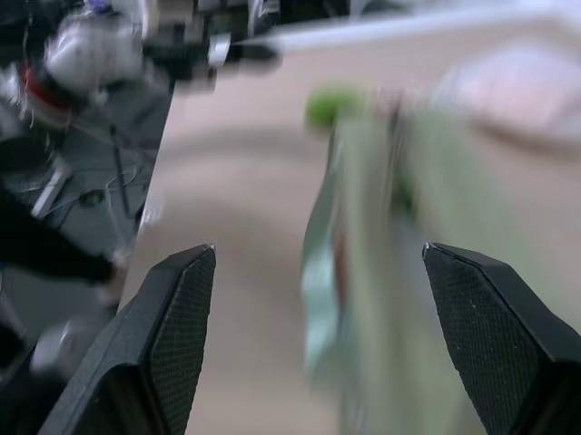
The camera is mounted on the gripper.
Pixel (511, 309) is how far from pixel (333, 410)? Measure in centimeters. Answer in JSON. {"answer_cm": 20.6}
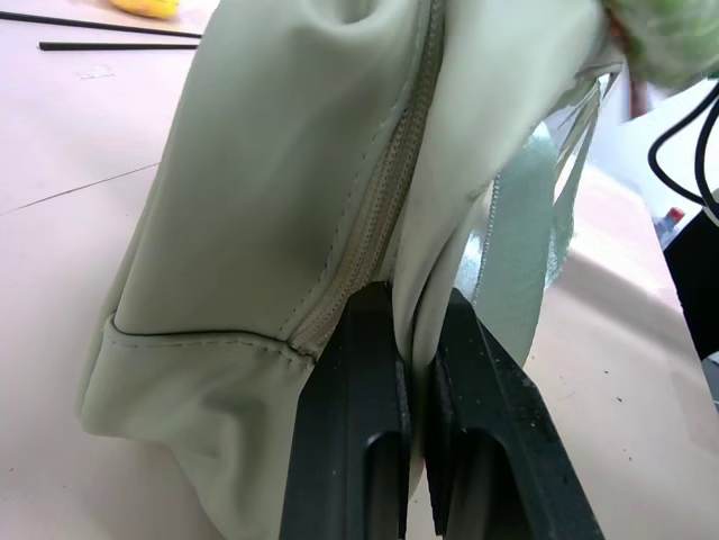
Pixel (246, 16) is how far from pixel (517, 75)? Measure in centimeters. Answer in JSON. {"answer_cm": 4.4}
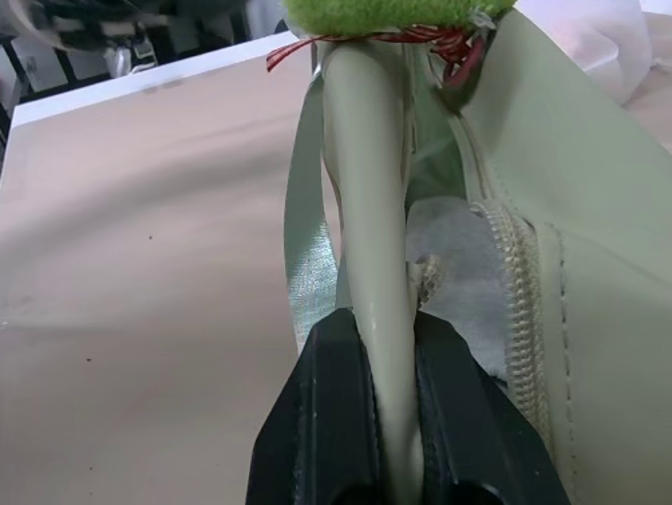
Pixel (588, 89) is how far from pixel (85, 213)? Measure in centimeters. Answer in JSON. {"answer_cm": 43.2}
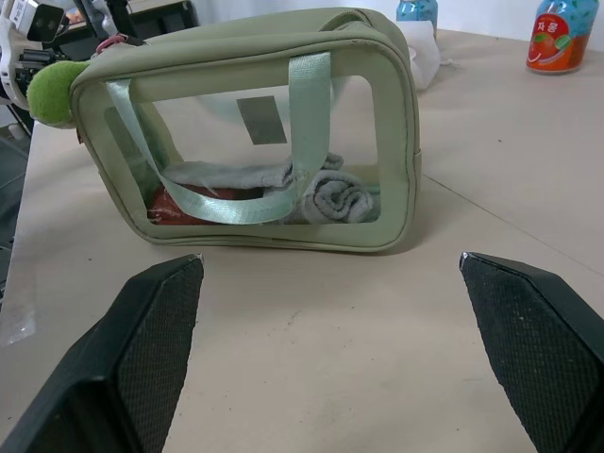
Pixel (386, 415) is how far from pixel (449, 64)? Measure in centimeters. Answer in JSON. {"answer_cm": 56.3}
